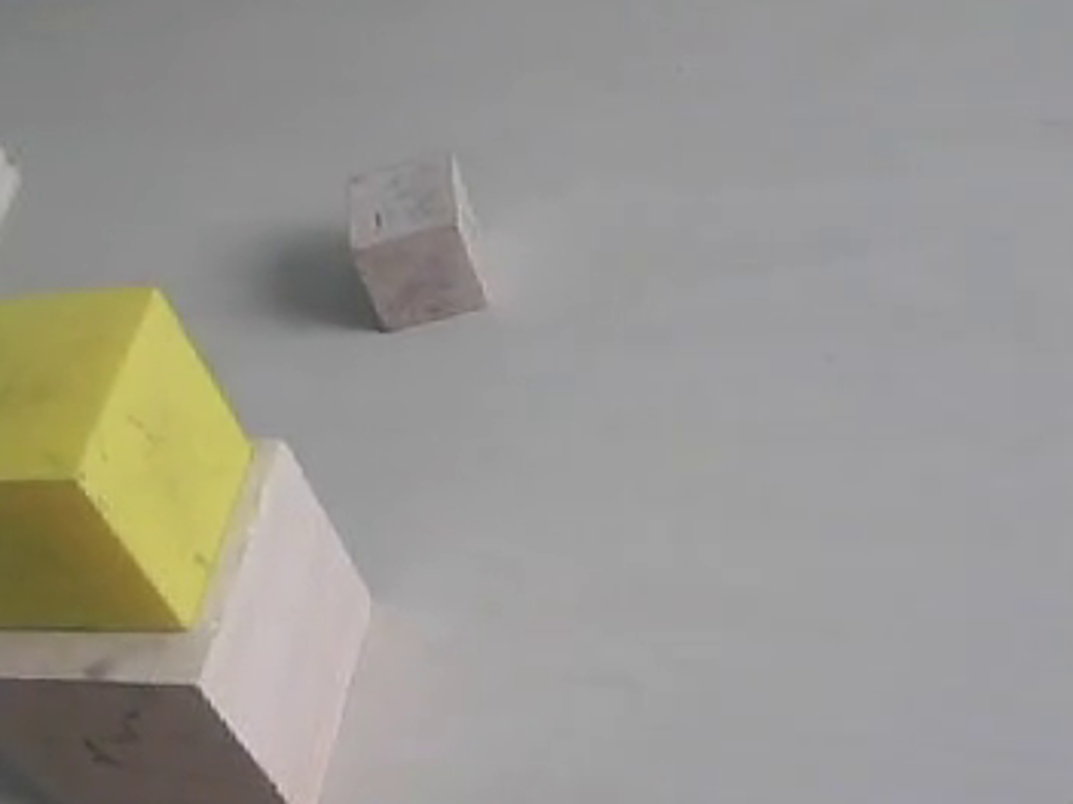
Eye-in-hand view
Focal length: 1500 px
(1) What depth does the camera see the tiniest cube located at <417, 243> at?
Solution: 51.8 cm
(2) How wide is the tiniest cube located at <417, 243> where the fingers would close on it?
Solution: 4.2 cm
